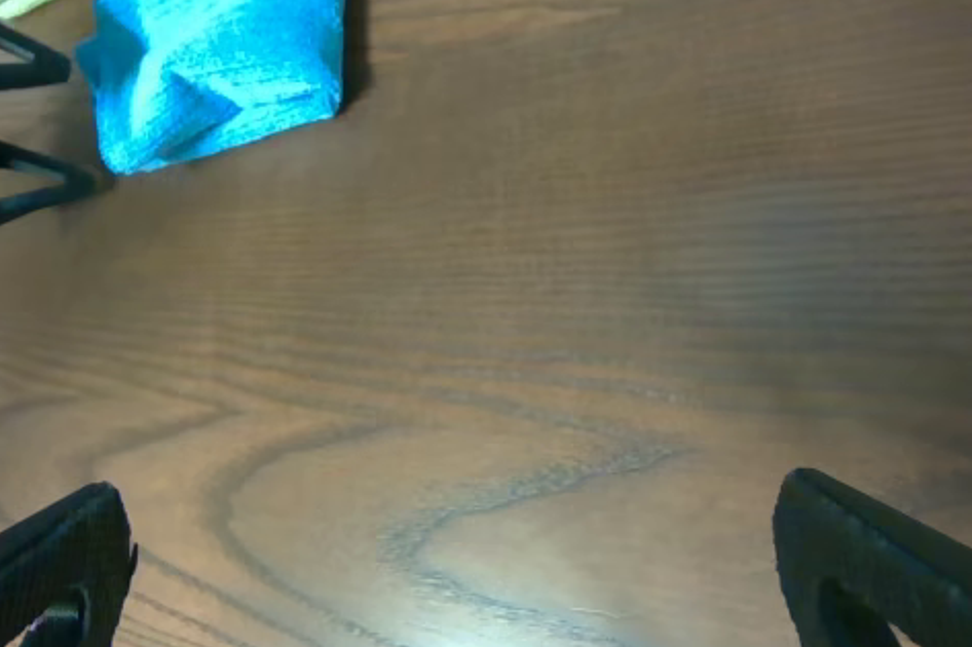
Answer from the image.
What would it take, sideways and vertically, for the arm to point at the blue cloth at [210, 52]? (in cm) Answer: 11.0 cm to the left; 4.0 cm up.
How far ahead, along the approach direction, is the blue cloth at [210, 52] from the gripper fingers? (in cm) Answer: 26.4 cm.
